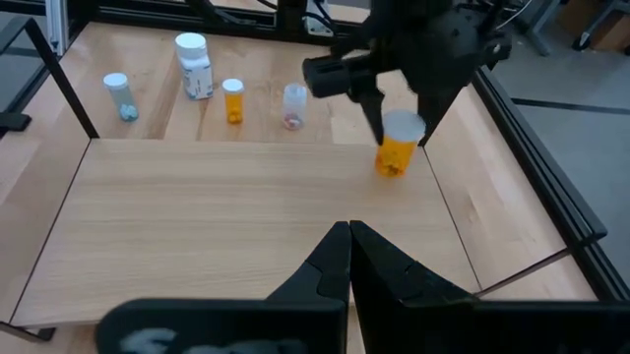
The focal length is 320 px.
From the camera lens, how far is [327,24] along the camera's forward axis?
0.614 metres

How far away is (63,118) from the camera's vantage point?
42.1cm

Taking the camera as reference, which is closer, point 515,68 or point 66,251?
point 66,251

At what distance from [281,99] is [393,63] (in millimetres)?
271

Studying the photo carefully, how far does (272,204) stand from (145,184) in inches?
5.20

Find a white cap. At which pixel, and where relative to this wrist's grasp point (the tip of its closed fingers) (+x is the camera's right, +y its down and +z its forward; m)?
(404, 125), offset (0.079, -0.074, 0.217)

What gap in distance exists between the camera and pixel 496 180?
47.6 cm

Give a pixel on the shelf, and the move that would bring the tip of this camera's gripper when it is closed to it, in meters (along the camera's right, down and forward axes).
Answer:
(236, 216), offset (-0.092, 0.019, 0.213)

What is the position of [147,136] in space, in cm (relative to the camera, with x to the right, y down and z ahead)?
(-22.8, -5.8, 42.5)

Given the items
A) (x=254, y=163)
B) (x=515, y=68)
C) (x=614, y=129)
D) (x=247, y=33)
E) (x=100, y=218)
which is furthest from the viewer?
(x=515, y=68)

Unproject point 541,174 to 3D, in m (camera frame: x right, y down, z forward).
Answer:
(0.340, -0.007, 0.477)

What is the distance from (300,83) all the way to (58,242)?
1.323 ft

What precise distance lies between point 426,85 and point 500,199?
0.281 m

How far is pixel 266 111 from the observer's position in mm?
490

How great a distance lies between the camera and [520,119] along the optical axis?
54.9 cm

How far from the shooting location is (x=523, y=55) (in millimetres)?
2729

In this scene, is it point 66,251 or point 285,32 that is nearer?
point 66,251

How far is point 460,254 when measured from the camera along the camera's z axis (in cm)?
33.5

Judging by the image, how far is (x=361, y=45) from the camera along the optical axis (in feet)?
0.928
